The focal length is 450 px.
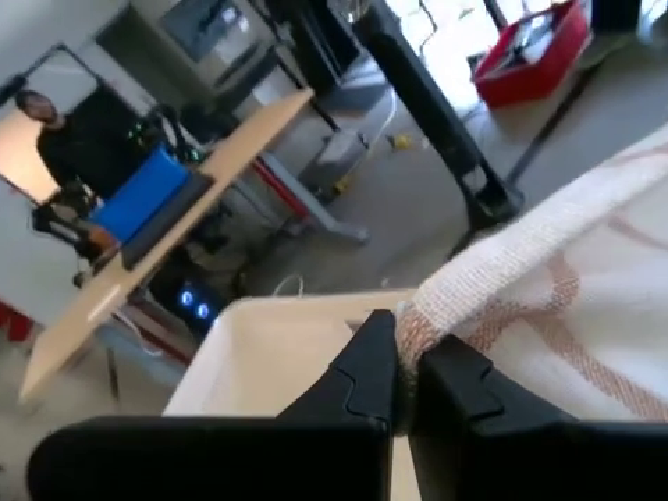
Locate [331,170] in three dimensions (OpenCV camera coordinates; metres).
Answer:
(-0.014, -0.638, 3.617)

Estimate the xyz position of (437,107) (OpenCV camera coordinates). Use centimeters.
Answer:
(40.1, -55.0, 173.3)

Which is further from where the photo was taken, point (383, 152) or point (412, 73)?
point (383, 152)

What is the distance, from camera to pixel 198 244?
11.859ft

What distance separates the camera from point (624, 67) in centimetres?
227.6

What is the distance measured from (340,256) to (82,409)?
246.6cm

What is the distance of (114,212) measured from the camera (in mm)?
2421

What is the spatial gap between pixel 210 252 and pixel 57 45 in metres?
1.874

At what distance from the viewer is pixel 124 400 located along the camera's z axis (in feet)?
10.426

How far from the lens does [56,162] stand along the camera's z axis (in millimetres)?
3165

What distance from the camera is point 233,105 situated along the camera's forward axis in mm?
3409

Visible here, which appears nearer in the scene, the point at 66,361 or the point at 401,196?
the point at 66,361

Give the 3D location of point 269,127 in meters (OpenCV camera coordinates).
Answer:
(-0.348, -0.665, 2.451)

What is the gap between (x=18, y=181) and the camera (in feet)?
11.110

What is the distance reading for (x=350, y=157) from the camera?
3625 mm

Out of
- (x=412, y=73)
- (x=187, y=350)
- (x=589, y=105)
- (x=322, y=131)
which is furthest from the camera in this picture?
(x=322, y=131)

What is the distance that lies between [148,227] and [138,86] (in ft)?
5.428

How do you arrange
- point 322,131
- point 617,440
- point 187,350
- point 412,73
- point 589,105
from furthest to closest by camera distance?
point 322,131, point 187,350, point 589,105, point 412,73, point 617,440

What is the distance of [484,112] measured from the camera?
286.1cm

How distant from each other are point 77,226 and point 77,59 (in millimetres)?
1273

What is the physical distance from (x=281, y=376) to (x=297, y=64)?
3779 mm

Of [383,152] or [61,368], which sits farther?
[383,152]

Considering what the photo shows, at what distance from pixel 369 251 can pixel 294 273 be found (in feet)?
2.151
